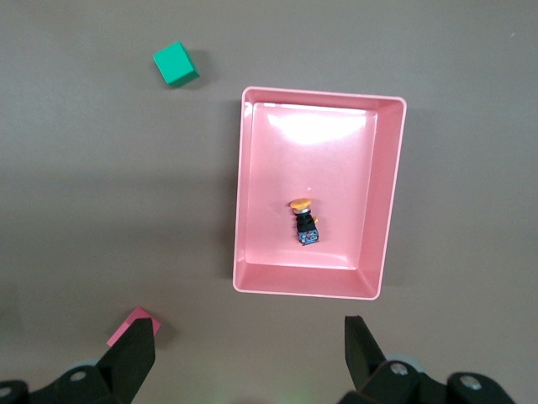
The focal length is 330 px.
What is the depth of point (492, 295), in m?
0.63
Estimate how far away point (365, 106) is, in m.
0.53
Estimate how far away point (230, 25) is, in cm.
54.1
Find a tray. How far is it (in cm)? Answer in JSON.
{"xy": [389, 184], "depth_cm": 49.4}
